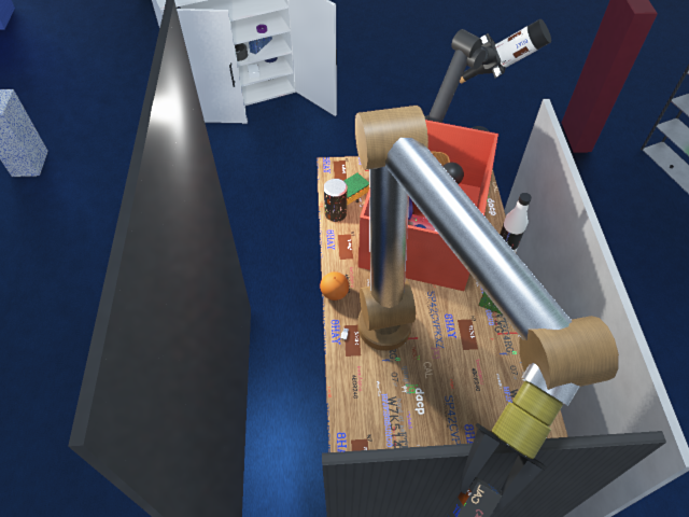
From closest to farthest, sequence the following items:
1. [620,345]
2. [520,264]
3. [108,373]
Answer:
[108,373], [520,264], [620,345]

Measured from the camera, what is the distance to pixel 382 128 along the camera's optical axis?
3.444 ft

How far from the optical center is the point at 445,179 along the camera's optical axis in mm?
1021

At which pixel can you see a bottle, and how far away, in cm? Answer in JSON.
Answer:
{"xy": [516, 222], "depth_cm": 152.5}

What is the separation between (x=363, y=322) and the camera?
1485 mm

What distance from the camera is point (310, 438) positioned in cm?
229.5

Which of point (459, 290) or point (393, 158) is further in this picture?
point (459, 290)

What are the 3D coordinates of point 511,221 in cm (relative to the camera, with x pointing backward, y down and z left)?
(-153.1, -9.9, -44.5)

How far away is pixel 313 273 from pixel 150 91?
1600 millimetres

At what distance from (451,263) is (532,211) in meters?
0.53

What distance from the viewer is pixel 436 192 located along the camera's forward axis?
1.01 m

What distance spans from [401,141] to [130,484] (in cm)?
74.8

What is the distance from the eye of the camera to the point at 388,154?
3.488ft

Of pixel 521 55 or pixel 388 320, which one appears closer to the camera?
pixel 388 320

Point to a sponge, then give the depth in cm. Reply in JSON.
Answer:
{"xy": [355, 187], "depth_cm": 175.5}

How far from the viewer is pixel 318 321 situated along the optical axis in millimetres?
2603

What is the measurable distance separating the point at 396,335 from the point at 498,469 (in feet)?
1.61

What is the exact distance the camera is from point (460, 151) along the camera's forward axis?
1.71 m

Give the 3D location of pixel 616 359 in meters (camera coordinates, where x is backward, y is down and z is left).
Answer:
(-0.887, 0.156, -0.421)
